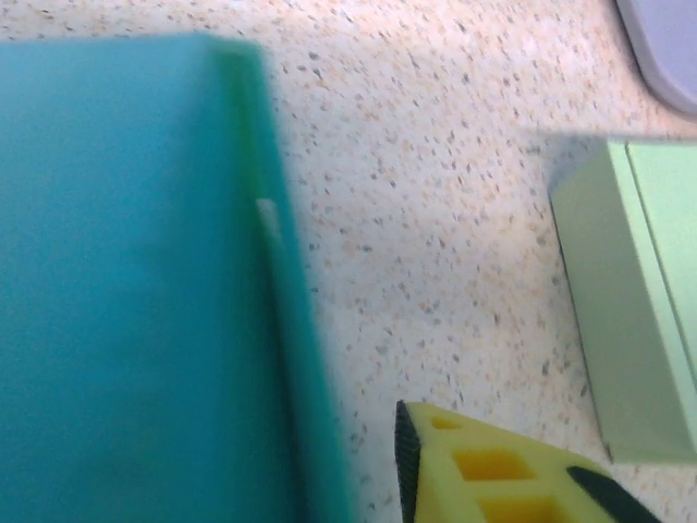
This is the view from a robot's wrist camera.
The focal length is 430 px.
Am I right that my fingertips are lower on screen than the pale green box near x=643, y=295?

yes

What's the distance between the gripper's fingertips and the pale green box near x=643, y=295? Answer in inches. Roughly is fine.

4 in

